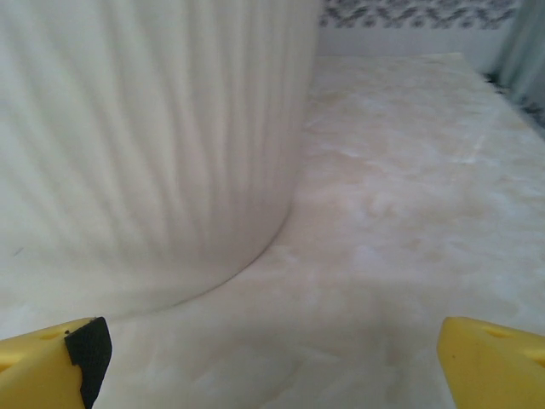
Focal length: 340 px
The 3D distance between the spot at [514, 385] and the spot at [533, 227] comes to 20.8 centimetres.
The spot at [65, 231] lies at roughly 11.8 centimetres from the camera.
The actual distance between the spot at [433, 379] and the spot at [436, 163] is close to 17.8 centimetres.
